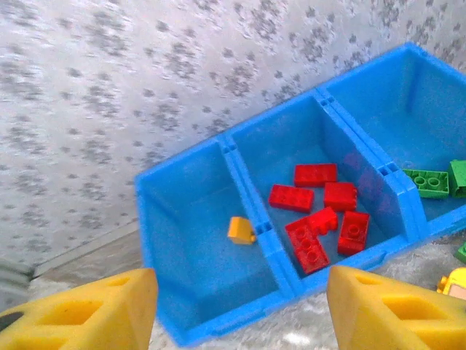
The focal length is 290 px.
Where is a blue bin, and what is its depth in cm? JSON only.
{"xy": [390, 116], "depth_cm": 48.0}
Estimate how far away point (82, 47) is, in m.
0.314
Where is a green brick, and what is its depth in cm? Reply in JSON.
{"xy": [431, 184], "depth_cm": 38.5}
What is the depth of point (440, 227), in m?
0.318
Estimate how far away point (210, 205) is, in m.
0.498
